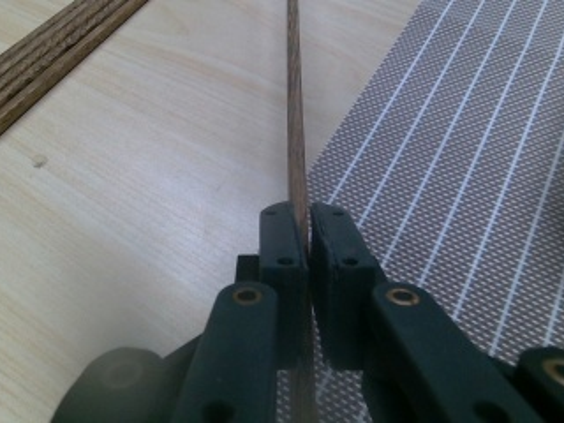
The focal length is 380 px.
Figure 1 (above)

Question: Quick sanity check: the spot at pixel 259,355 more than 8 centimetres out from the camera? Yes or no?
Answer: no

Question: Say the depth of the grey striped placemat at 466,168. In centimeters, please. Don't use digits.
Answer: fourteen centimetres

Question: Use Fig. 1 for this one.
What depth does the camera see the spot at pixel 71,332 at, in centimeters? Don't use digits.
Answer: twelve centimetres

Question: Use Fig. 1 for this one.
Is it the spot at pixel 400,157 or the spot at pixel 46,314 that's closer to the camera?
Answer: the spot at pixel 46,314

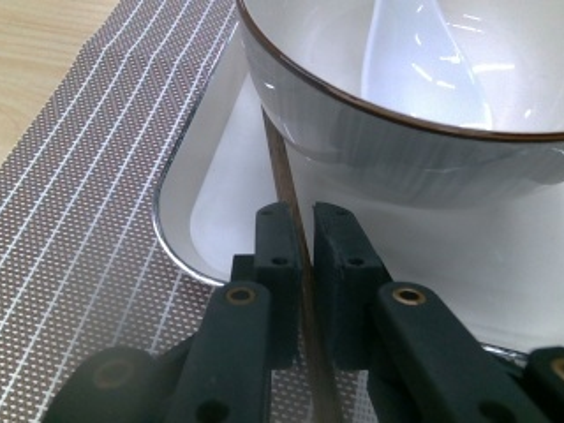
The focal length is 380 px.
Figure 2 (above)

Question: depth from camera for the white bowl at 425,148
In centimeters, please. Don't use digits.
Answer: eight centimetres

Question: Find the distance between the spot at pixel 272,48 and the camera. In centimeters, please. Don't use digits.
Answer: eight centimetres

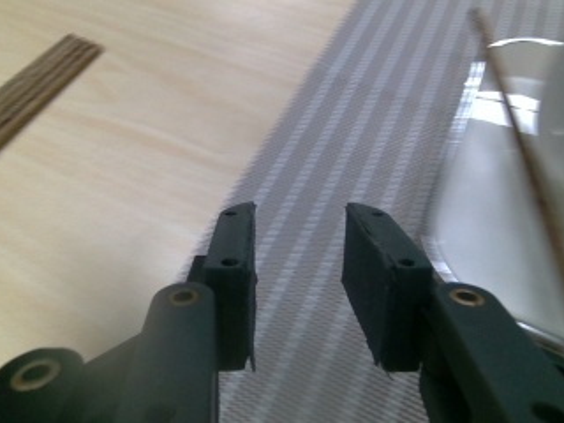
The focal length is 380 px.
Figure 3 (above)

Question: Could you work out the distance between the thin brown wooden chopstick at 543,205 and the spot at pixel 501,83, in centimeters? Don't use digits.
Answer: eight centimetres

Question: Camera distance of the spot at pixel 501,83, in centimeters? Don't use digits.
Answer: twenty-one centimetres

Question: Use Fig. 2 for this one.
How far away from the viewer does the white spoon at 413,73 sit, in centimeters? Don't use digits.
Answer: thirteen centimetres

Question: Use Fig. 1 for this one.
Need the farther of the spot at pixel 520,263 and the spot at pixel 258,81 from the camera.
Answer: the spot at pixel 258,81

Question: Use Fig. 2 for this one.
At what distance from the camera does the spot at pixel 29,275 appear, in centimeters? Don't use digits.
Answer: thirteen centimetres

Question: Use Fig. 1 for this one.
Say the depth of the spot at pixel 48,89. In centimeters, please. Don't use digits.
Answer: sixteen centimetres

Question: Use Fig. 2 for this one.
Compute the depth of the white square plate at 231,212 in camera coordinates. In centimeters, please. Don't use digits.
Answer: fourteen centimetres

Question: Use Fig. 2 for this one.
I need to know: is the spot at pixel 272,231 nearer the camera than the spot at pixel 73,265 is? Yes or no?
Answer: yes

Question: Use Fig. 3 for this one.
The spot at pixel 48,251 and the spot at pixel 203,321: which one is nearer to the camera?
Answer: the spot at pixel 203,321

